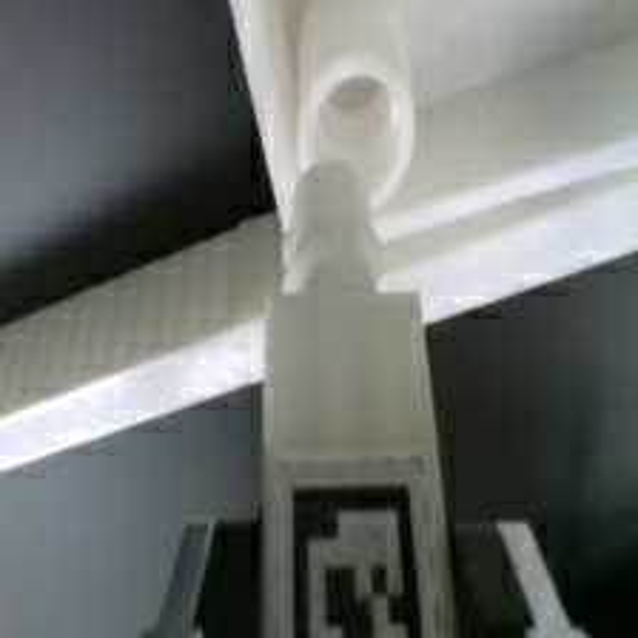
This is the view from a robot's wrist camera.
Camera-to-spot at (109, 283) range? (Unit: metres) 0.192
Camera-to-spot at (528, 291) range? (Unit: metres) 0.208
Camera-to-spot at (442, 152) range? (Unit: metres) 0.148
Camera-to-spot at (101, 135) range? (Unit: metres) 0.160
